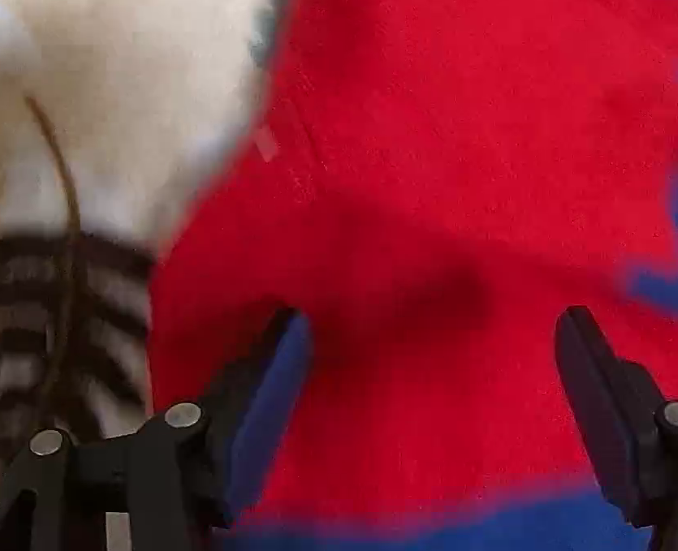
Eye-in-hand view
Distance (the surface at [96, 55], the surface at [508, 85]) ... 12.4 cm.
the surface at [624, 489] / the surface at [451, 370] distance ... 6.8 cm.
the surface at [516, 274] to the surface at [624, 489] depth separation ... 6.8 cm.
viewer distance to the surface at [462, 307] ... 13.4 cm.
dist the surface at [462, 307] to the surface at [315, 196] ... 5.0 cm.
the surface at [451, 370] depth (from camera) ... 13.3 cm.
